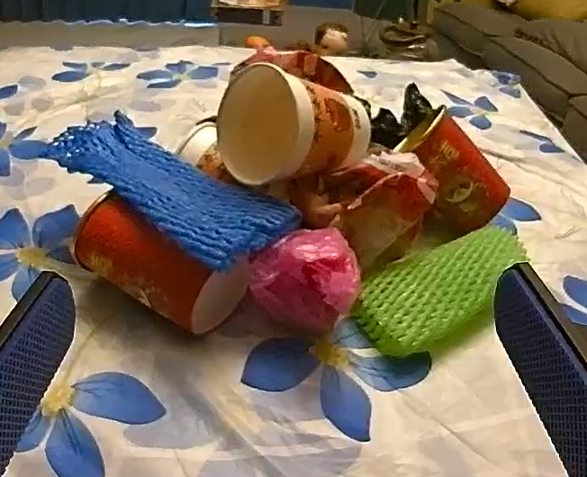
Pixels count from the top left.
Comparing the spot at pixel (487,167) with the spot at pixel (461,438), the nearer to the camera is the spot at pixel (461,438).
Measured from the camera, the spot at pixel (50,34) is 109.1in away.
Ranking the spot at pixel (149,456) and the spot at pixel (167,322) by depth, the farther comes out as the spot at pixel (167,322).
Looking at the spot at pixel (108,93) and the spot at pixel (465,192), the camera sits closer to the spot at pixel (465,192).
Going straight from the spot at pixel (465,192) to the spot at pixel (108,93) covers 15.7in.
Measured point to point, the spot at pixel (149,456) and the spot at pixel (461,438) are 5.9in apart.
